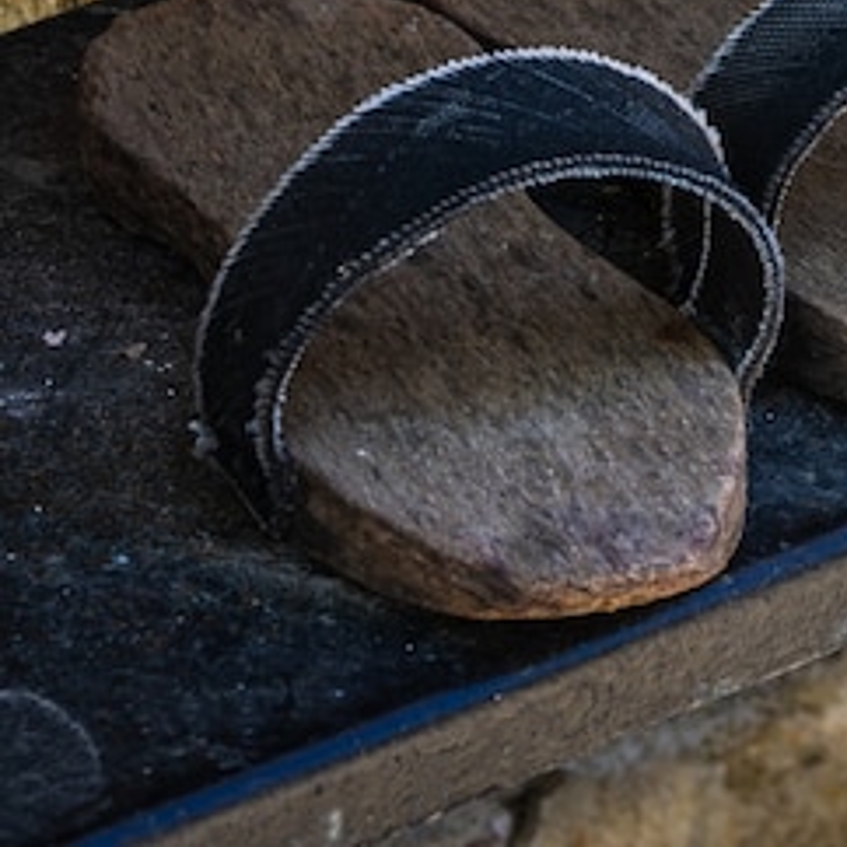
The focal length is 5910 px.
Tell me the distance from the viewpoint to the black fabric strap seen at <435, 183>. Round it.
1.08 meters.
